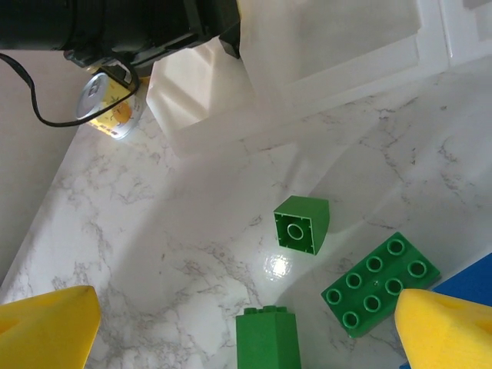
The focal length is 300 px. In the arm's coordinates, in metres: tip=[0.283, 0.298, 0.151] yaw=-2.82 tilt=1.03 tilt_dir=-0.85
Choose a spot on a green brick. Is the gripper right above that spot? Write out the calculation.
Green brick: pixel (361, 299)
Where the gripper would land: (356, 322)
Gap right in the image ≈ 0.005 m
Gap up in the image ≈ 0.012 m
Image right, in the arm's axes = (cos(yaw), sin(yaw)) = (cos(-2.82), sin(-2.82)) = (-0.949, -0.316)
Image up, in the arm's axes = (-sin(yaw), cos(yaw)) = (0.316, -0.949)
Move = gap right × image right + gap up × image up = 0.005 × (-0.949, -0.316) + 0.012 × (0.316, -0.949) = (-0.001, -0.013) m
Goal = tip + move = (0.283, 0.298) + (-0.001, -0.013) = (0.282, 0.285) m
Distance to move = √((-0.001)² + (-0.013)²) = 0.013 m
Lined up (within 0.02 m)? 0.013 < 0.02, so yes
